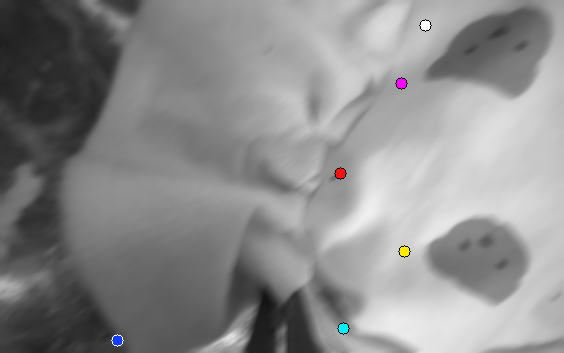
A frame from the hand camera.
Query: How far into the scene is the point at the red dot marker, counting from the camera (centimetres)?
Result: approximately 8.9 cm
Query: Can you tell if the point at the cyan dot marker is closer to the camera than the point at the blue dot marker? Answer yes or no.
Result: no
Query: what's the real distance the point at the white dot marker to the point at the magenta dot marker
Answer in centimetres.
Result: approximately 2.3 cm
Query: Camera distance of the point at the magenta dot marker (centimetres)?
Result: approximately 8.3 cm
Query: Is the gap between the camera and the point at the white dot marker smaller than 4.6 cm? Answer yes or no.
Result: no
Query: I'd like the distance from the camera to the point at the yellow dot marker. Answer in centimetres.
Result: approximately 8.0 cm
